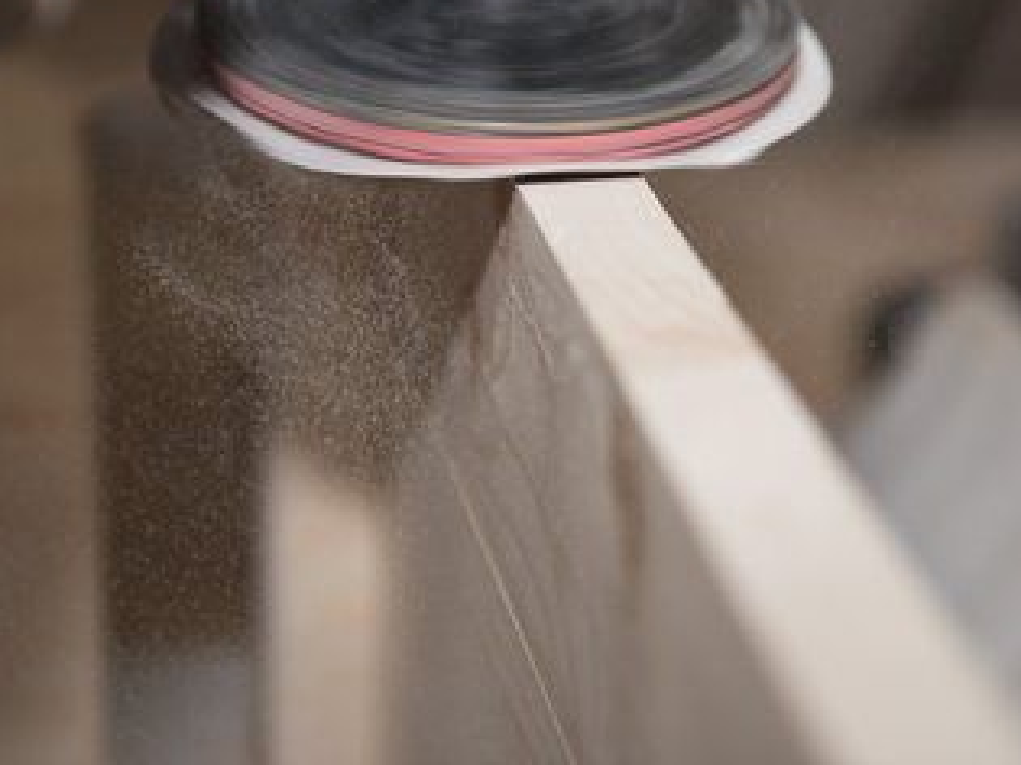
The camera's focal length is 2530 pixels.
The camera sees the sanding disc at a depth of 485 mm.
